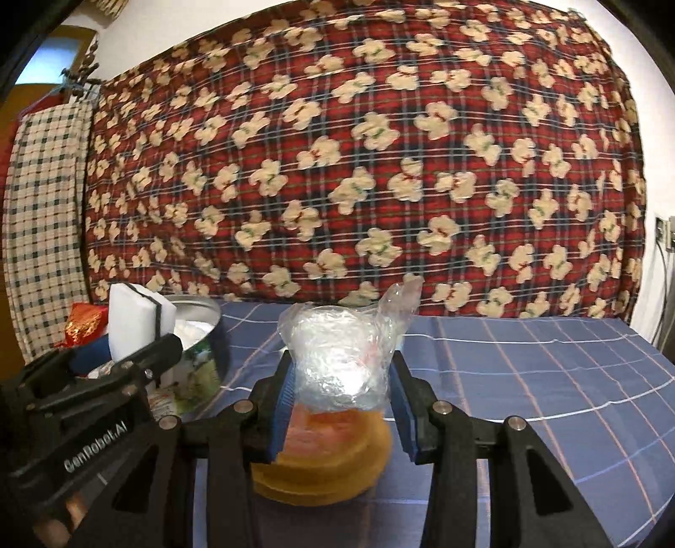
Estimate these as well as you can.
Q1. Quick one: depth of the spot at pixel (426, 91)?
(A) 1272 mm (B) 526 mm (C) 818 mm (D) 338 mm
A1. (D)

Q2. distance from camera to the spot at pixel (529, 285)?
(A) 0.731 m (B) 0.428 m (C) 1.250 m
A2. (B)

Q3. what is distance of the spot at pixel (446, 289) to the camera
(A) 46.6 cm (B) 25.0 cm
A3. (A)

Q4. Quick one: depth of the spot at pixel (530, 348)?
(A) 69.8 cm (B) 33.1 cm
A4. (B)

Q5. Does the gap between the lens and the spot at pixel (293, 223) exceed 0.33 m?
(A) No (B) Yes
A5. (B)

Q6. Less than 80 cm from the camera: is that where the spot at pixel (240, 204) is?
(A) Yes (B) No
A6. (A)

